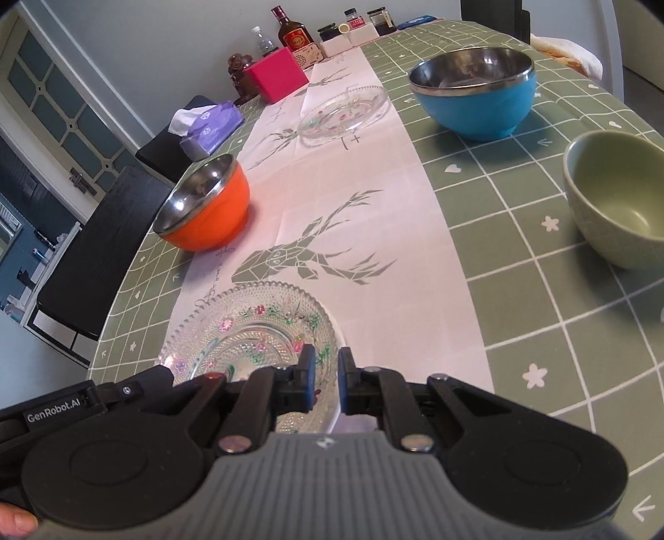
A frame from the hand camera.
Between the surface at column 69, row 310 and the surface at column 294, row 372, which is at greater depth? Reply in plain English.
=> The surface at column 69, row 310 sits farther back.
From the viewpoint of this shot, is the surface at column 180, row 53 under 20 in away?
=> No
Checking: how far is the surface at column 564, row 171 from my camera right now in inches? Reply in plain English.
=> Looks like 5.1 in.
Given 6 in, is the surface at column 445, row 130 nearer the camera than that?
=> No
